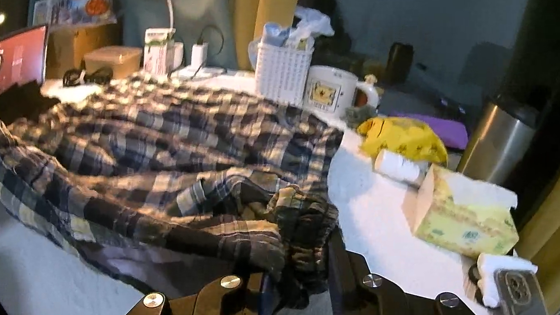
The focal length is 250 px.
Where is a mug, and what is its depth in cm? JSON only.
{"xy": [331, 87], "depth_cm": 43.8}
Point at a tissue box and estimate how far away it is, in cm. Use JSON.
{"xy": [463, 215], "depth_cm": 21.0}
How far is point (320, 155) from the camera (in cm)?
29.8
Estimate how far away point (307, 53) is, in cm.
41.5
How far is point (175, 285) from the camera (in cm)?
10.7
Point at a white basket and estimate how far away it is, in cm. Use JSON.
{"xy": [281, 70], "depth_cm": 43.2}
